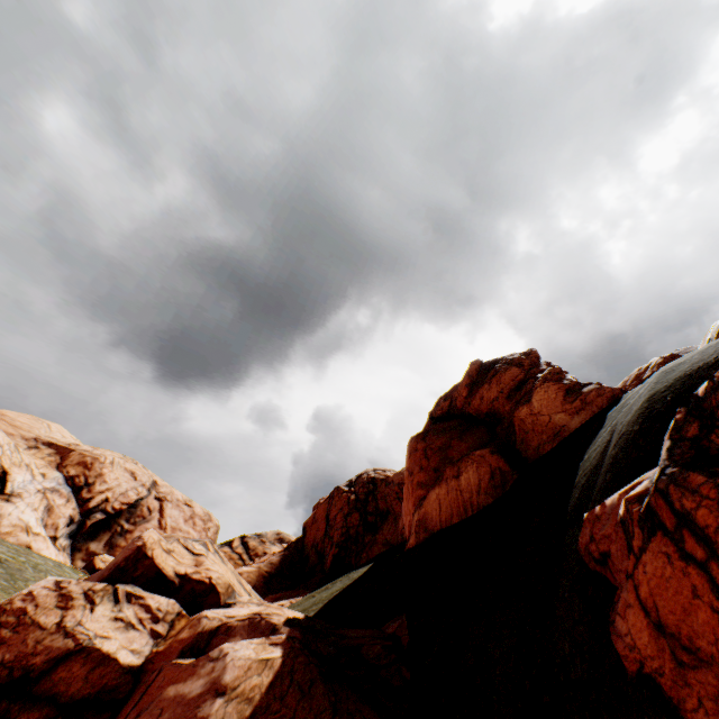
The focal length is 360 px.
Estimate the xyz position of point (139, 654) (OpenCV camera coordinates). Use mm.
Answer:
(-7078, 9504, 11586)

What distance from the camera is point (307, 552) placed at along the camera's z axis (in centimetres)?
3756

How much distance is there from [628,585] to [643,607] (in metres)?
0.36

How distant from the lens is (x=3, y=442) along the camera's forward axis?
37906 mm

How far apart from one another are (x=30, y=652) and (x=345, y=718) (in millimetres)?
9806

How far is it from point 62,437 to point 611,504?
7141cm

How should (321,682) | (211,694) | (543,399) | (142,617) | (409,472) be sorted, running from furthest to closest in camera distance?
(409,472), (543,399), (142,617), (321,682), (211,694)

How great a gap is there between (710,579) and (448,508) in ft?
47.1

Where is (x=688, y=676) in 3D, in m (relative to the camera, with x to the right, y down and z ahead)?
(3.83, 3.70, 4.19)

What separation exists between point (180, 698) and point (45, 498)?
48850 mm

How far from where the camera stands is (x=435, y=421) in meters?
23.8

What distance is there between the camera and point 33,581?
25.0 metres

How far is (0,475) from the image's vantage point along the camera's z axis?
38500 millimetres

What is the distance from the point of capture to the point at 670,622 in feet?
14.6

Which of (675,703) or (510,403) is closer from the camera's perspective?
(675,703)

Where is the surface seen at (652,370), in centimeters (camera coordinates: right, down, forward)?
(1132, 41, 1391)

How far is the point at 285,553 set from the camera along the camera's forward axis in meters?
37.2

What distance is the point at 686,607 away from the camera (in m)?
4.23

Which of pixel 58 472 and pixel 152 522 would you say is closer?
pixel 58 472

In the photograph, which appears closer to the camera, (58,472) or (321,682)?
(321,682)

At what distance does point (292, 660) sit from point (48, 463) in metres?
55.8

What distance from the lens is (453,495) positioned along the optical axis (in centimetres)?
1748

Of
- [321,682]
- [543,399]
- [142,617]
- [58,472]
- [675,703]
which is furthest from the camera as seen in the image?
[58,472]
